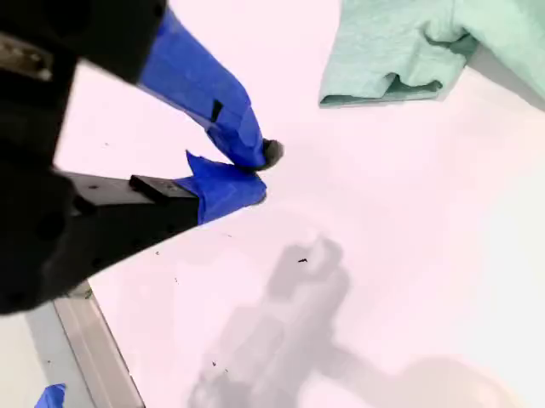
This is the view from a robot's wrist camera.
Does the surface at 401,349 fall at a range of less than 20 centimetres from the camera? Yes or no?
Yes
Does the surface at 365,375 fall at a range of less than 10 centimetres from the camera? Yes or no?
No
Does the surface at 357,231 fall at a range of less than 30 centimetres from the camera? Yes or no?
Yes
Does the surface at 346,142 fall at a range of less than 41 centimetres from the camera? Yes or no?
Yes
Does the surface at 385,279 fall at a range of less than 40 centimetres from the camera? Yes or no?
Yes
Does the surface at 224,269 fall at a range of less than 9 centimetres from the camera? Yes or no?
No
